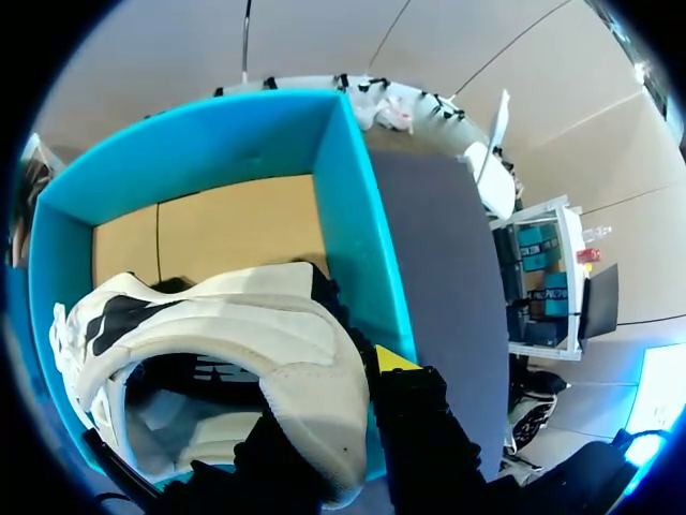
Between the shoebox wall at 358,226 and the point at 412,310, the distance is 176 millimetres.
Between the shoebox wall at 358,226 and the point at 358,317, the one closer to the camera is the shoebox wall at 358,226.
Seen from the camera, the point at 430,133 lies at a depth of 1472 millimetres.
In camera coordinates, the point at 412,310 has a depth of 294 millimetres.
